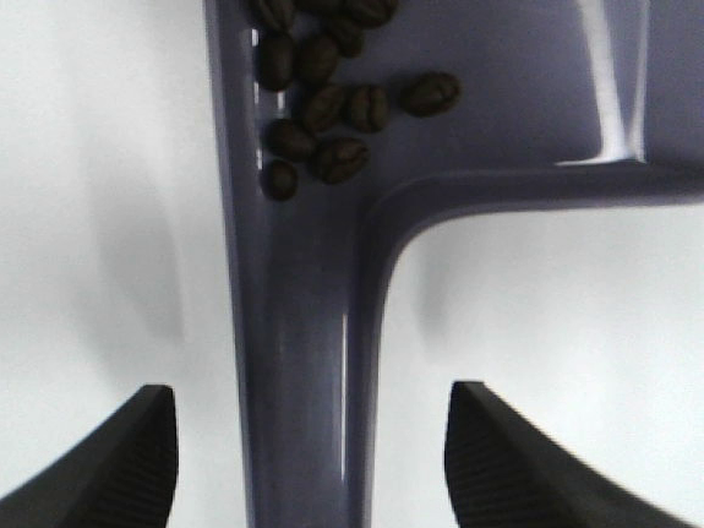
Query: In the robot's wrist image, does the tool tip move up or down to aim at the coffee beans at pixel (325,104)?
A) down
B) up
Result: B
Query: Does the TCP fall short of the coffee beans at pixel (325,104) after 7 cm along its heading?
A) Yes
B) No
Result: B
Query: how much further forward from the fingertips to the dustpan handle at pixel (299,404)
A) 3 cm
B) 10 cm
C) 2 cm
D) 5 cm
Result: D
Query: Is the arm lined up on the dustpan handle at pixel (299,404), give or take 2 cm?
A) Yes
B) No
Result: B
